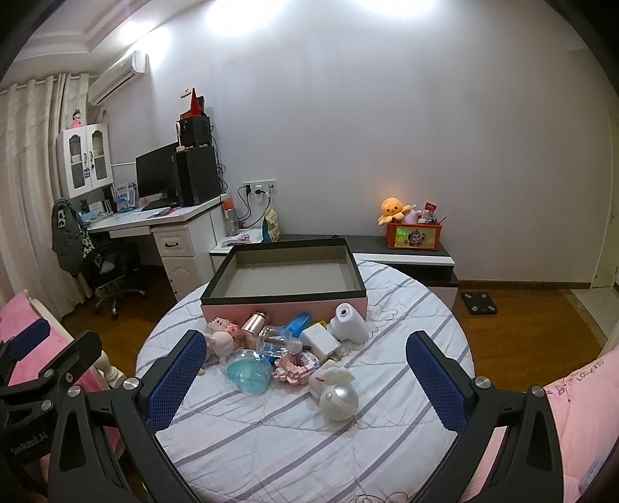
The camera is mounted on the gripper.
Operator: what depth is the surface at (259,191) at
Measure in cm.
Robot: approx. 158 centimetres
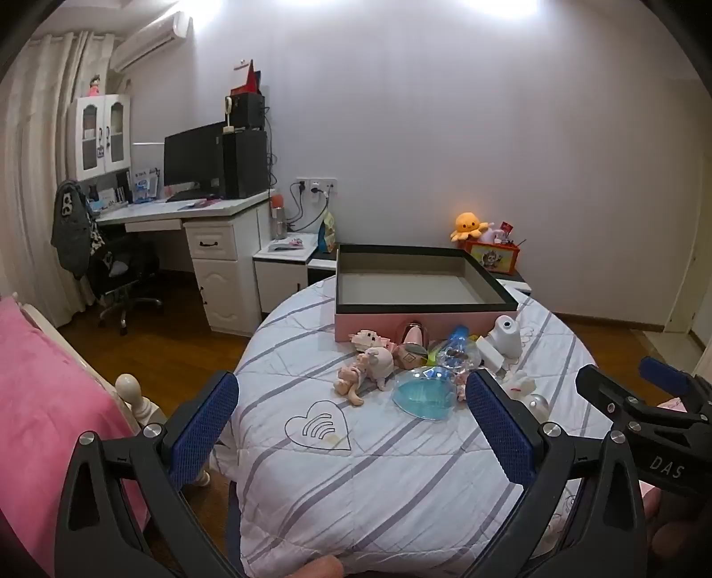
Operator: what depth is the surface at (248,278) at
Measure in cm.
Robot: approx. 137 centimetres
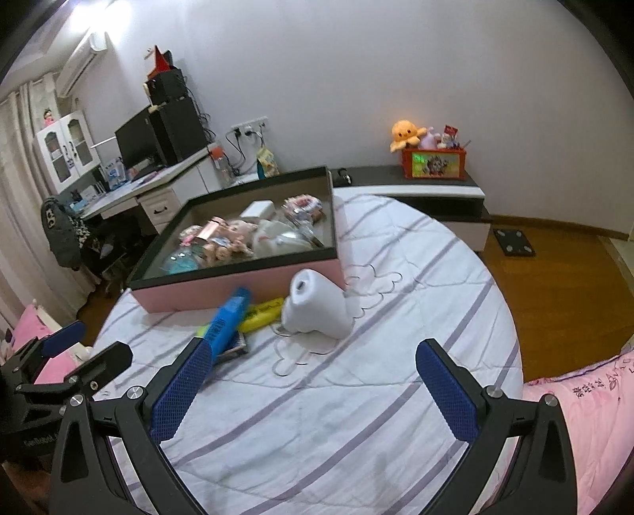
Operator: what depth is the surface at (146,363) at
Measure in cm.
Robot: approx. 23 centimetres
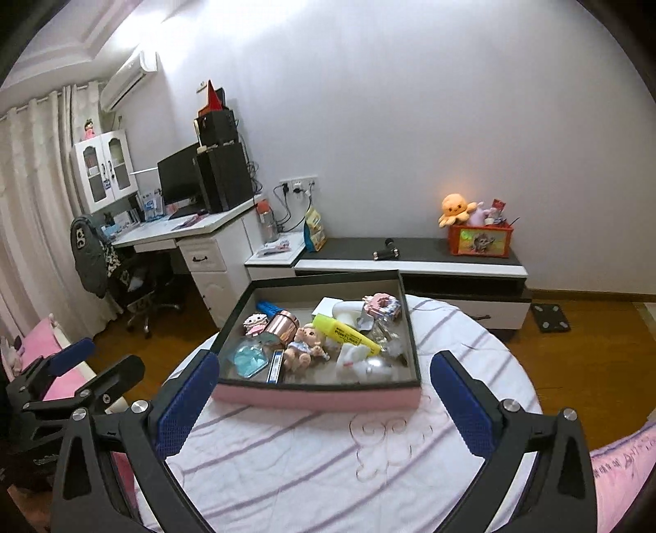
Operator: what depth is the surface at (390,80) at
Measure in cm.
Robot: approx. 95 centimetres
